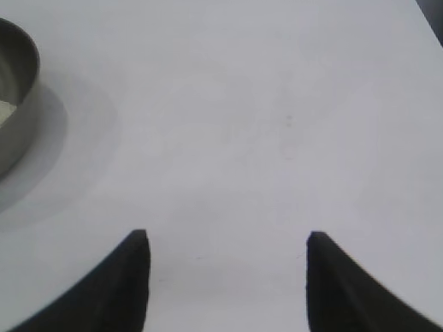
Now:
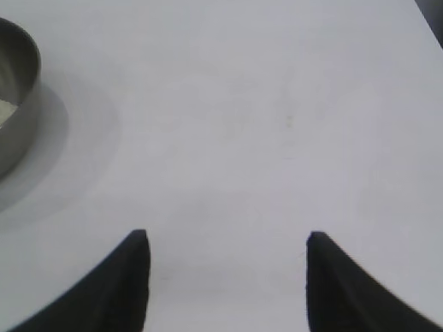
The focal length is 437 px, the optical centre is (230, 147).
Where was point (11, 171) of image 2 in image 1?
[10, 171]
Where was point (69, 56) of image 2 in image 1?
[69, 56]
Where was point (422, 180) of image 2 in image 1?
[422, 180]
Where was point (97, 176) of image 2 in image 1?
[97, 176]
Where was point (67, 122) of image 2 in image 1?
[67, 122]
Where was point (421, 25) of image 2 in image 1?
[421, 24]
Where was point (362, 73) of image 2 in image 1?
[362, 72]
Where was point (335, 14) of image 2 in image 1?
[335, 13]
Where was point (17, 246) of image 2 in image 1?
[16, 247]
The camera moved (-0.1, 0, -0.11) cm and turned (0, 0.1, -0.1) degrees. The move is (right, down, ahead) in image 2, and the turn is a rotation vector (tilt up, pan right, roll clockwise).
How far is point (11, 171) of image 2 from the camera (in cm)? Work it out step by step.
In image 1: (10, 171)
Lens distortion: small
With the camera's turn undone = (10, 171) rotated by (0, -0.1, 0.1) degrees = (9, 171)
Shift in x = 9 − 11 = -2 px, too small to triangulate
Estimated depth ≈ 41.3 cm
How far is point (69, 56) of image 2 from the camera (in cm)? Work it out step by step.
In image 1: (69, 56)
Lens distortion: small
With the camera's turn undone = (69, 56) rotated by (0, -0.1, 0.1) degrees = (68, 56)
Shift in x = 68 − 69 = -1 px, too small to triangulate
Estimated depth ≈ 53.6 cm
